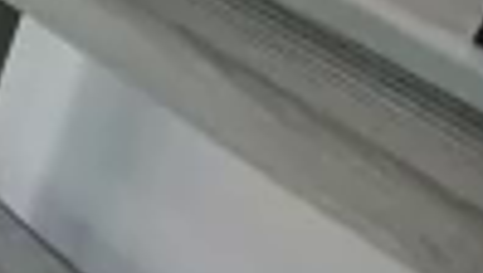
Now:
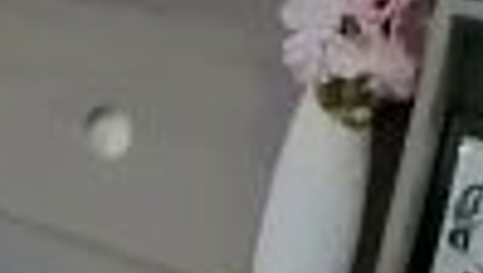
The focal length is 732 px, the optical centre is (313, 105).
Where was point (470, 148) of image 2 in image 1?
out of view
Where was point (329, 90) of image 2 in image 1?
out of view
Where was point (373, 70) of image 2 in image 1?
out of view
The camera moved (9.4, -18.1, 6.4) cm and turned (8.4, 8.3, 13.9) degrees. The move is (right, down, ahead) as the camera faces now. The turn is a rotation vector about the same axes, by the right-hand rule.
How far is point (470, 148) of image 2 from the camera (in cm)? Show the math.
Same point in image 1: out of view, so can't triangulate
Depth by eye ≈ 55.2 cm
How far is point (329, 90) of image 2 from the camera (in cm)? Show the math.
Same point in image 1: out of view, so can't triangulate
Depth by eye ≈ 51.5 cm
